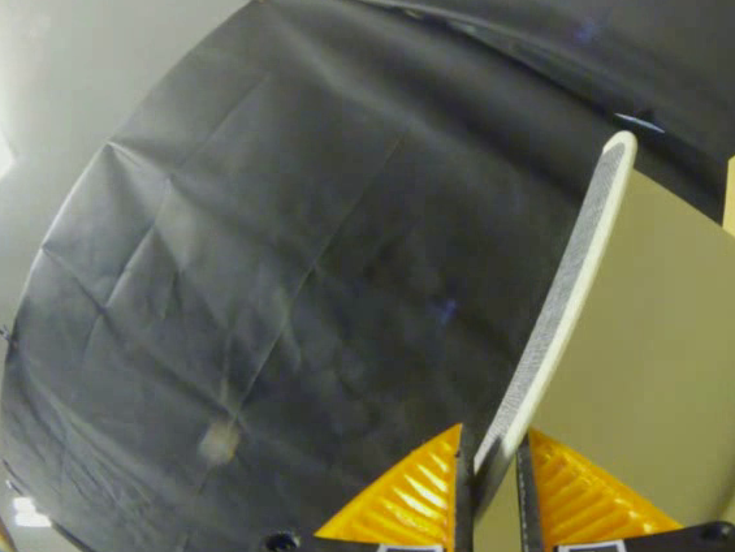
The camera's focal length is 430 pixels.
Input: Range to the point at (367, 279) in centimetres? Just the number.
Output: 79.8
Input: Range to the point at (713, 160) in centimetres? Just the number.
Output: 67.4
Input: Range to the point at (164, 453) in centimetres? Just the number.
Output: 85.8
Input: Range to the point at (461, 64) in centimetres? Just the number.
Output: 80.4
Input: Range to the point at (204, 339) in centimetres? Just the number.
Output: 86.5
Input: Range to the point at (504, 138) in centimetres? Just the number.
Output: 78.2
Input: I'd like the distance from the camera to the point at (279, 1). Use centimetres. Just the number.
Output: 100.7
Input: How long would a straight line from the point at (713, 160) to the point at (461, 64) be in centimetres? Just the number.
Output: 62.1
